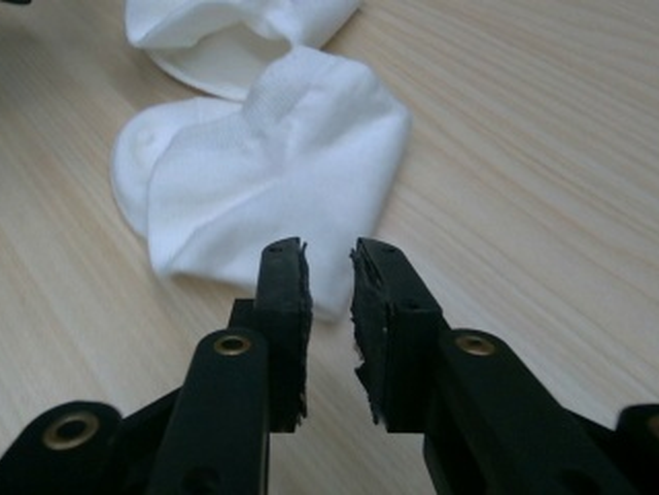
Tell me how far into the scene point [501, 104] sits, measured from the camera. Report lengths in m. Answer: 0.190 meters.
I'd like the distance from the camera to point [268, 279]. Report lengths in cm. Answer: 7.9 centimeters.
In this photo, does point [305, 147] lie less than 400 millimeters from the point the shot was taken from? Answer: Yep.
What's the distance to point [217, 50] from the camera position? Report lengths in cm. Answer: 20.0 centimeters.
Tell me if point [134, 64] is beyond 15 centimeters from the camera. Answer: Yep.
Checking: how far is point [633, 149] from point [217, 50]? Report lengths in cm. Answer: 17.5 centimeters.
